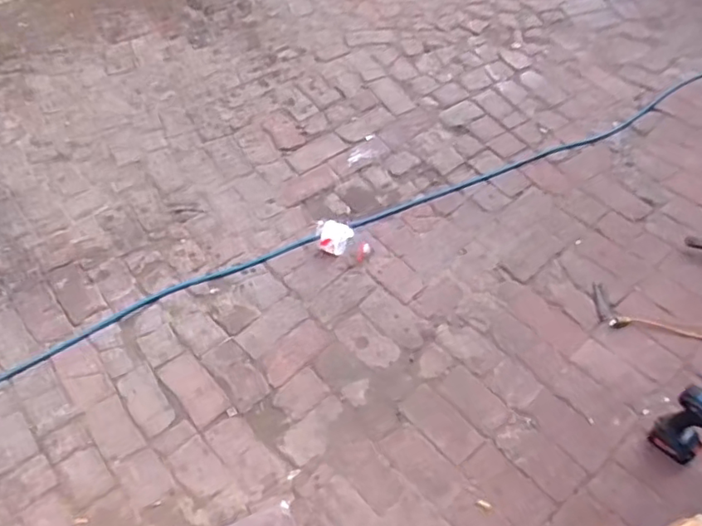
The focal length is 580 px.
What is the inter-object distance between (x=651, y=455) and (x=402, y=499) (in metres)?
0.656

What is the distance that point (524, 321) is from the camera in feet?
5.652

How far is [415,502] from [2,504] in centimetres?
107.1

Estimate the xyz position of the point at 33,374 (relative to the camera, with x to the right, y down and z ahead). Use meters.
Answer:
(-0.920, 0.325, 1.686)

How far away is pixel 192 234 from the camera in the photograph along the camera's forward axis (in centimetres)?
194.5

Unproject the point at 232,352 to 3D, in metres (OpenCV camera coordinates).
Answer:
(-0.348, 0.264, 1.709)

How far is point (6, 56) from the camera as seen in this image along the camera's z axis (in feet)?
8.119

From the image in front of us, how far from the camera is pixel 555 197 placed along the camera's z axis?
1.975 m

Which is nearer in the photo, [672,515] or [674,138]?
[672,515]

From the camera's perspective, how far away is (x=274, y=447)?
1.554m

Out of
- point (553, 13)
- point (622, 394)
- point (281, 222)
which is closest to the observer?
point (622, 394)

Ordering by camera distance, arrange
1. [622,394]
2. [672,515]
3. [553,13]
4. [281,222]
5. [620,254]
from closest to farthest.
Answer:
[672,515], [622,394], [620,254], [281,222], [553,13]

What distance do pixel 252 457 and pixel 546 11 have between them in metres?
2.106

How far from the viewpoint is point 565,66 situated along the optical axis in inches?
90.64

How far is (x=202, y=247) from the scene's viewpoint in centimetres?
192.0

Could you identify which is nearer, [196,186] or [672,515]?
[672,515]

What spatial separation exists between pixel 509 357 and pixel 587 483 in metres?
0.389

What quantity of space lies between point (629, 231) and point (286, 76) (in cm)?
140.3

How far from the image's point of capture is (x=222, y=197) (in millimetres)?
2036

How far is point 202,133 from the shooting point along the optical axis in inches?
87.57

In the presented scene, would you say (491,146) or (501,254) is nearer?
(501,254)

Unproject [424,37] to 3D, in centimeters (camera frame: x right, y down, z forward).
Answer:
(30.0, -91.3, 242.6)

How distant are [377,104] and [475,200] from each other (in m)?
0.555
